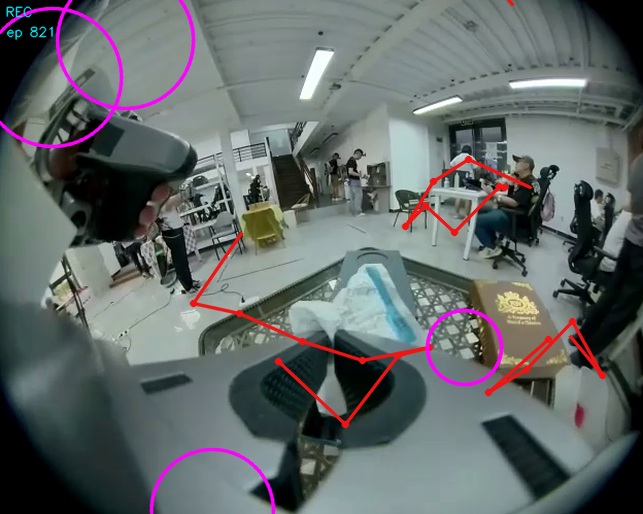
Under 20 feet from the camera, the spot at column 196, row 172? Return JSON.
{"value": true}

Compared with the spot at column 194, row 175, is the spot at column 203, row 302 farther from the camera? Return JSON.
{"value": false}

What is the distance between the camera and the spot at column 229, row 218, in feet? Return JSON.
{"value_ft": 8.8}

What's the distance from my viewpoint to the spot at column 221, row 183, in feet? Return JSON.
{"value_ft": 9.2}

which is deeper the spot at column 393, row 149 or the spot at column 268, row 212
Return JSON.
{"value": "spot at column 393, row 149"}

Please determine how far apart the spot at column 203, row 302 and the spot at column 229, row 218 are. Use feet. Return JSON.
{"value_ft": 5.8}

